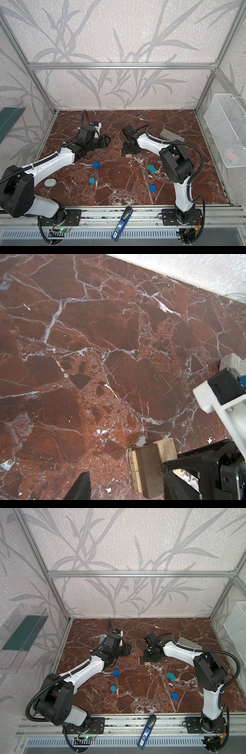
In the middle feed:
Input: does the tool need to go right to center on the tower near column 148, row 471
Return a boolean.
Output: true
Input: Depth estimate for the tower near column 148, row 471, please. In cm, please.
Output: It's 22.0 cm away.
